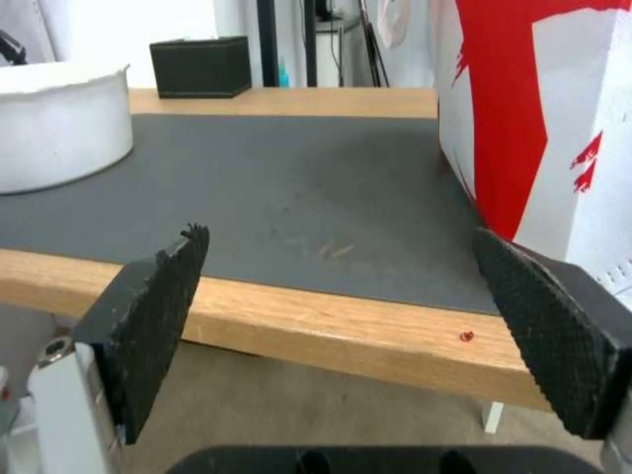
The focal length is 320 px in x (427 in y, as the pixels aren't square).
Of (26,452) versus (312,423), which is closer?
(26,452)

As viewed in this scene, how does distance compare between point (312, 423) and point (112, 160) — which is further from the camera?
point (312, 423)

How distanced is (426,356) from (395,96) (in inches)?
22.42

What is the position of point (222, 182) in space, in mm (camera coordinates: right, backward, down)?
(-112, -387, -44)

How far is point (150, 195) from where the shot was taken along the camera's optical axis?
0.368 m

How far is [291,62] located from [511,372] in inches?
52.65

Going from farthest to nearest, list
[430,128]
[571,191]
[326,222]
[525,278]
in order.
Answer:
1. [430,128]
2. [326,222]
3. [571,191]
4. [525,278]

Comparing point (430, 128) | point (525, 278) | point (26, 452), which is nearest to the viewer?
point (26, 452)

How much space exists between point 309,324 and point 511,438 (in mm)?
1036

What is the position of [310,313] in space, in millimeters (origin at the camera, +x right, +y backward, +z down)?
(-4, -222, 42)

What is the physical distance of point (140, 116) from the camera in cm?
65.7

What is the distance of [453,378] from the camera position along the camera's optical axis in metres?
0.197

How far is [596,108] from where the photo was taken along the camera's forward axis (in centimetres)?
15.9

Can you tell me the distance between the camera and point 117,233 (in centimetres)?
30.9

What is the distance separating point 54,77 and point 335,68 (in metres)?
1.518

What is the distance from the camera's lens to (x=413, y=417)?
40.08 inches

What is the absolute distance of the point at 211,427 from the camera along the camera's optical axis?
3.368 ft

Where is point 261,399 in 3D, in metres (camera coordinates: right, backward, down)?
(-0.185, -1.091, 0.432)

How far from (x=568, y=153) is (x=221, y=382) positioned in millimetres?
1172

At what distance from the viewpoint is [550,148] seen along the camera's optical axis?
0.589 feet

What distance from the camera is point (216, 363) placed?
47.78 inches

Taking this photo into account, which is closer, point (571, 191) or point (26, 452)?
point (26, 452)

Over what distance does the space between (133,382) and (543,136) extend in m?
0.214
